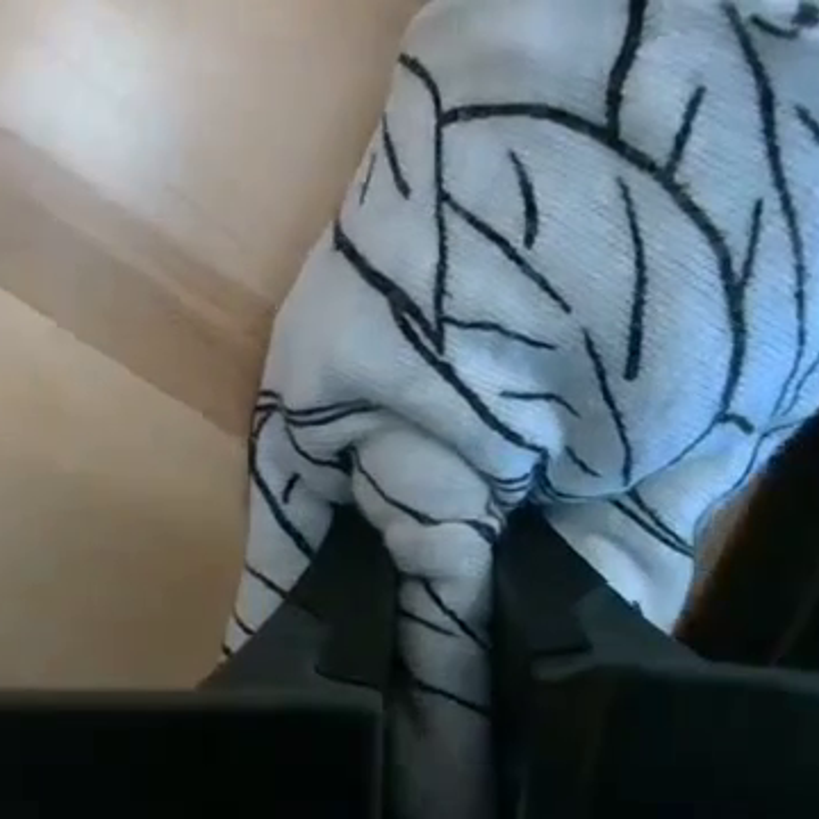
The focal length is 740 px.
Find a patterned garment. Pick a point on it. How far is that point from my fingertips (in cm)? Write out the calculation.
Where the fingertips would meet: pixel (393, 539), depth ~ 10.9 cm
Patterned garment: pixel (585, 296), depth ~ 7.8 cm
Ahead = object depth - fingertip depth = 7.8 - 10.9 = -3.1 cm
Right of the fingertips ~ 1.8 cm
Down from the fingertips ~ -3.1 cm
Straight-line distance = sqrt(ahead**2 + right**2 + down**2) = sqrt((-3.1)**2 + 1.8**2 + (-3.1)**2) = 4.7 cm
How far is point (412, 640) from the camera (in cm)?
8.2
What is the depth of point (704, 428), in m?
0.081
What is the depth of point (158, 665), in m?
0.104
